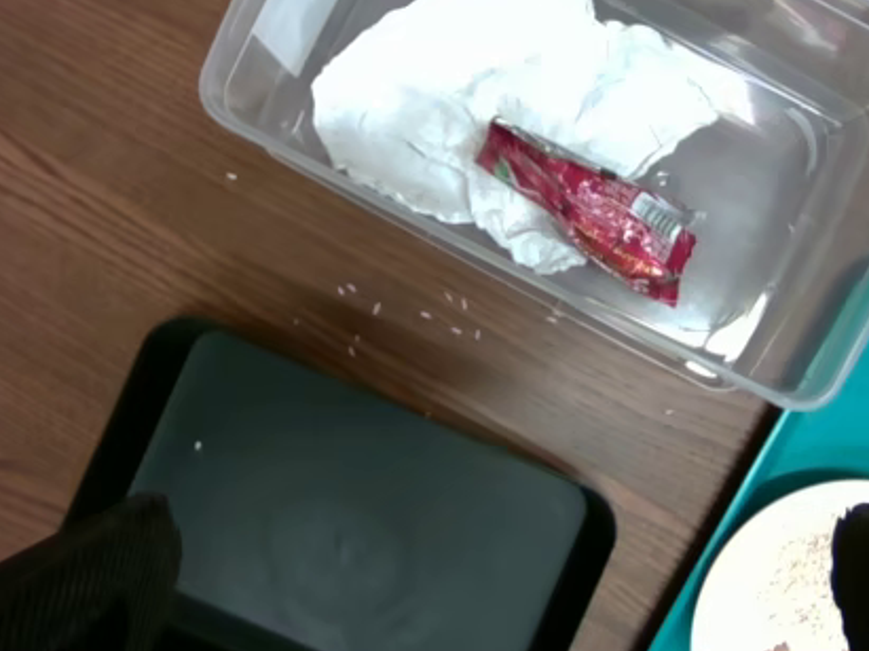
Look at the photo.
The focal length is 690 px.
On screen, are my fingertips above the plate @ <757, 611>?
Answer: yes
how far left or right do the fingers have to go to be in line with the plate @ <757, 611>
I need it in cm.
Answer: right: 14.1
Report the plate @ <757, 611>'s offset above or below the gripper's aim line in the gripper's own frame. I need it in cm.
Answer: down: 26.8
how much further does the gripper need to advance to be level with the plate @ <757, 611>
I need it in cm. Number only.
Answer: 20.0
